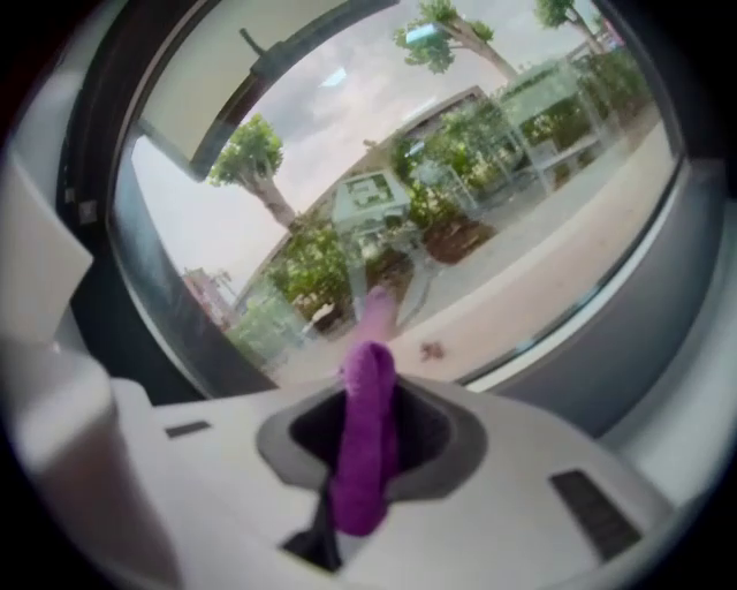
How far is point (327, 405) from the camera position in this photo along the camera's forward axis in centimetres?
7.0

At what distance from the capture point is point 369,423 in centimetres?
7.4

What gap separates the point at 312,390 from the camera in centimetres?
7.5

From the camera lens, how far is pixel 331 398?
0.072m

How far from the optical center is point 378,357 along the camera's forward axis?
0.310ft

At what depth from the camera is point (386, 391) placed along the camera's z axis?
87mm
